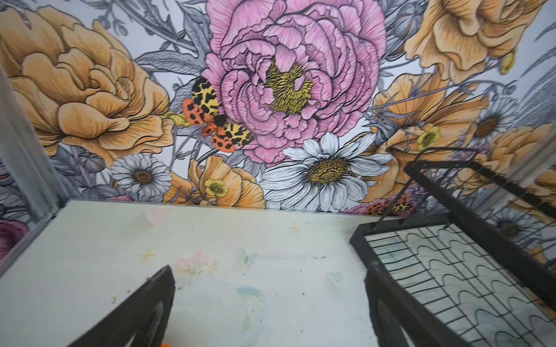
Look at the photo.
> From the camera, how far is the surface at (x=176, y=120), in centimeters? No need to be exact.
From the lens, the surface at (x=176, y=120) is about 39 centimeters away.
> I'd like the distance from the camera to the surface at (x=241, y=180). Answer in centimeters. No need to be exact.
The camera is separated from the surface at (x=241, y=180) by 50 centimeters.
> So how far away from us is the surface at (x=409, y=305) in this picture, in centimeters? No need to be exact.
The z-distance from the camera to the surface at (x=409, y=305) is 7 centimeters.
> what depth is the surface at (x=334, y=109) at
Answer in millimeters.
In camera coordinates, the surface at (x=334, y=109) has a depth of 413 millimeters.
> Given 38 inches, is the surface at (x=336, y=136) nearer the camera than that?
yes
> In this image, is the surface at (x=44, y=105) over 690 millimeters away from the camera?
no
